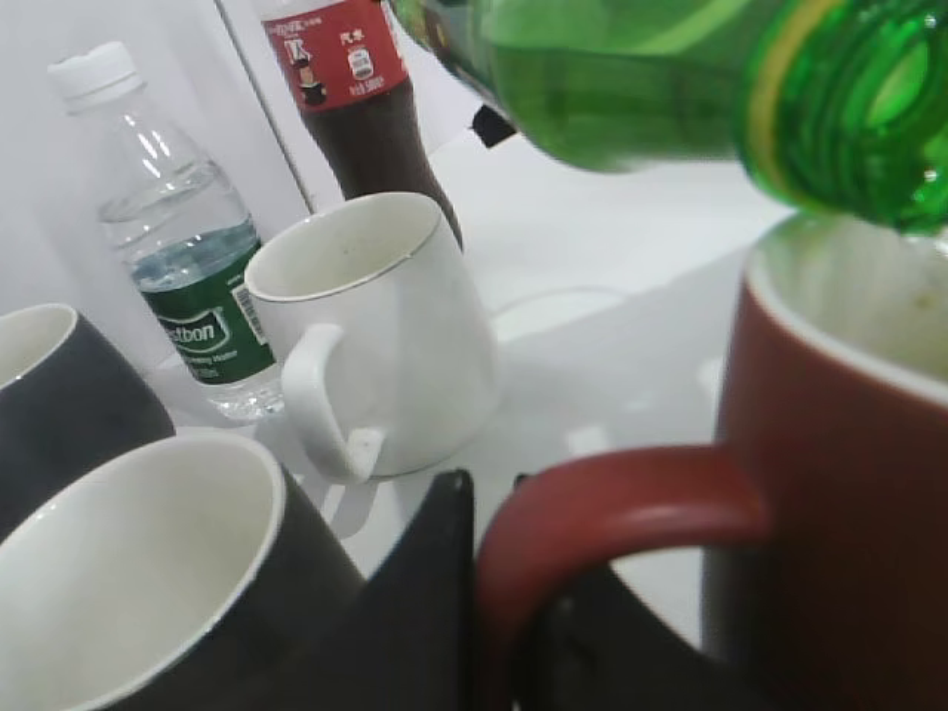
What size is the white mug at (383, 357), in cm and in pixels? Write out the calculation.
Physical size ≈ 11.8 cm
Endpoints: (326, 213), (427, 467)
Size in pixels = √((427 − 326)² + (467 − 213)²) = 273 px
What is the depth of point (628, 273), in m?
0.36
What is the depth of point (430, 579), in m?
0.08
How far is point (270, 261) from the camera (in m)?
0.29
